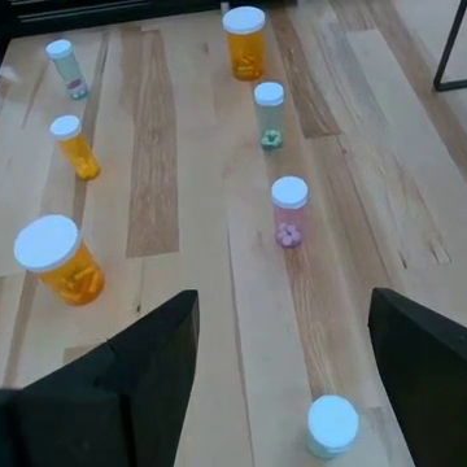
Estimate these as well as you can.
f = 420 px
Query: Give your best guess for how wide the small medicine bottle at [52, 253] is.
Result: 4.1 centimetres
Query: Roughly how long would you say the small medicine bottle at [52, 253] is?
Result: 7.4 centimetres
